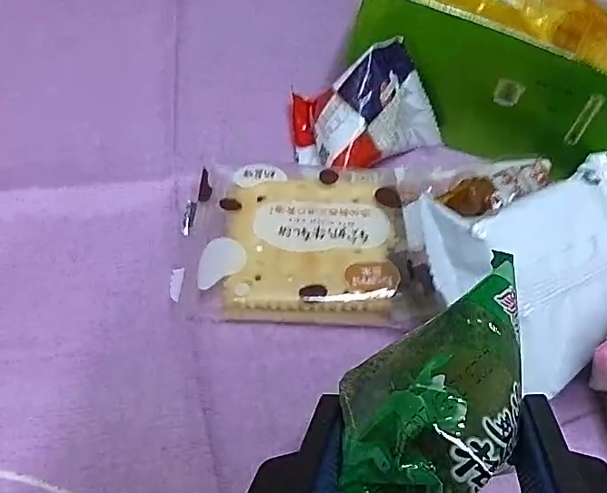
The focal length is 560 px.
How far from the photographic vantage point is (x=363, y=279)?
0.599ft

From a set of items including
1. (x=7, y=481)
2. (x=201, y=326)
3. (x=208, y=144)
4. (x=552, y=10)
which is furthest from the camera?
(x=552, y=10)

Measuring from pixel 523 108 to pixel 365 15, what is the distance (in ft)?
0.27

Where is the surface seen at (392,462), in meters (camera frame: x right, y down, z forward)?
(0.015, 0.039, 0.095)

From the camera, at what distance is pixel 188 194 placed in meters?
0.21

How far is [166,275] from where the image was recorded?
0.19 m

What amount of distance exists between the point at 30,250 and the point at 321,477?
0.479 feet

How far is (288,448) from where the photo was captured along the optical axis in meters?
0.16

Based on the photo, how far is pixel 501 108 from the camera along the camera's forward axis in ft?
0.77

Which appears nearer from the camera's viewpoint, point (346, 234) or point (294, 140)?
point (346, 234)

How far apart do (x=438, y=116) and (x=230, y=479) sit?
18.0 centimetres

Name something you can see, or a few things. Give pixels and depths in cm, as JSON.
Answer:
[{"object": "green packet", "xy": [432, 410], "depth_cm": 9.4}]

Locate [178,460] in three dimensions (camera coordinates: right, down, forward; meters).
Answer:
(-0.038, 0.060, 0.150)

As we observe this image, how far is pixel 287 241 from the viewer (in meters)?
0.19

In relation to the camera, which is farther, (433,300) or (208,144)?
(208,144)

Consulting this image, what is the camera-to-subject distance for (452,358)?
102 mm

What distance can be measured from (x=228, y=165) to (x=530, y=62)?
13.2 centimetres

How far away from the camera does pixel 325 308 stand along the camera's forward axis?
0.588 ft
